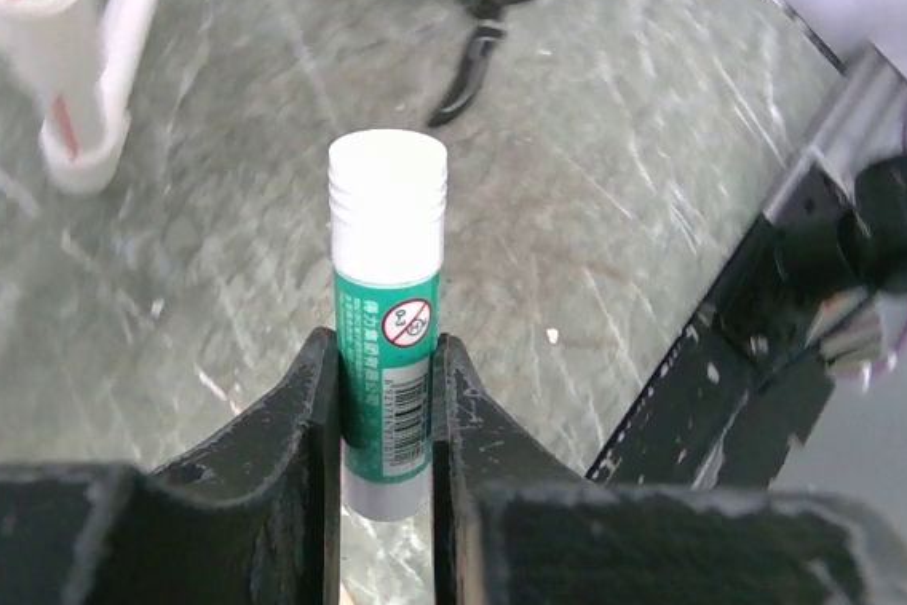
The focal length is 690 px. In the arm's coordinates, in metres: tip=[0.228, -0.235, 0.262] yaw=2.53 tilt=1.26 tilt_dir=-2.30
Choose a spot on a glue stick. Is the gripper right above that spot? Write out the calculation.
Glue stick: pixel (387, 163)
Spot straight below the gripper: (398, 345)
Gap right in the picture ~ -0.018 m
Gap up in the picture ~ 0.018 m
Picture right, in the arm's axes = (cos(yaw), sin(yaw)) = (cos(2.53), sin(2.53)) = (-0.819, 0.574)
Picture up, in the arm's axes = (-sin(yaw), cos(yaw)) = (-0.574, -0.819)
Move = gap right * picture right + gap up * picture up = -0.018 * (-0.819, 0.574) + 0.018 * (-0.574, -0.819) = (0.004, -0.025) m
Goal = tip + move = (0.228, -0.235) + (0.004, -0.025) = (0.232, -0.260) m
Length of the move = sqrt(0.004**2 + (-0.025)**2) = 0.025 m
Lined up (within 0.02 m)? 0.025 >= 0.02, so no
